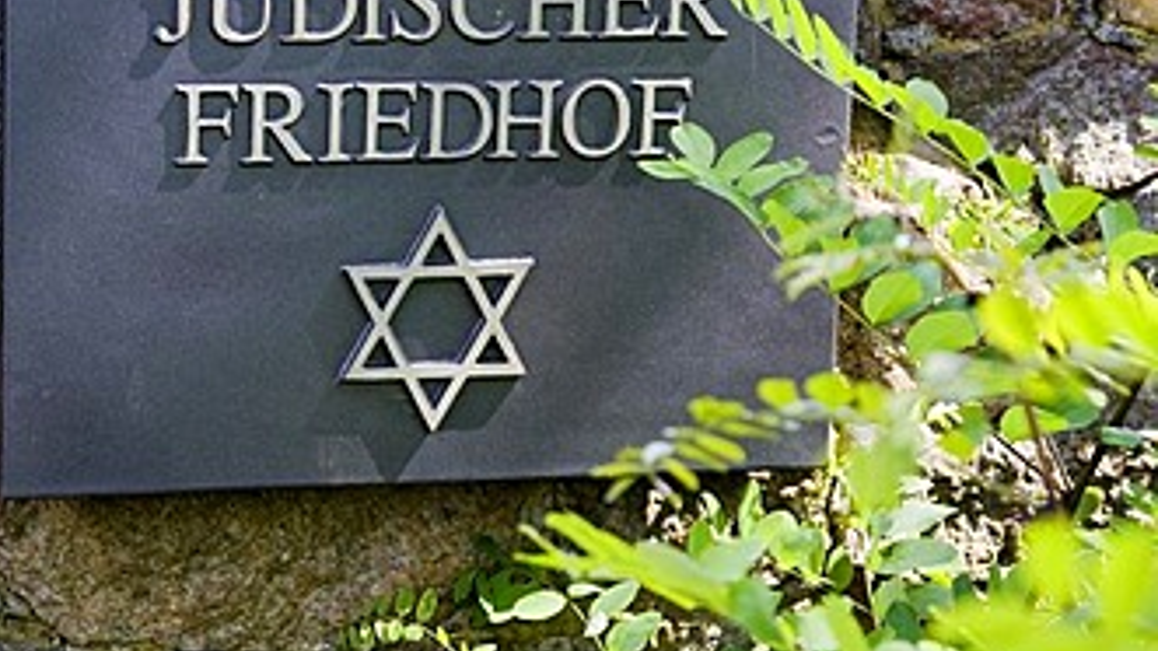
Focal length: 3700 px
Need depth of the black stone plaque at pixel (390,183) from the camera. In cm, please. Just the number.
255.6
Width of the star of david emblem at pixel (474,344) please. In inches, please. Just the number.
5.7
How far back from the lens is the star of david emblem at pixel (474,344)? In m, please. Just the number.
2.588
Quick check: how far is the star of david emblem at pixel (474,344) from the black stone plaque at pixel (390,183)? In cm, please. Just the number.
12.9
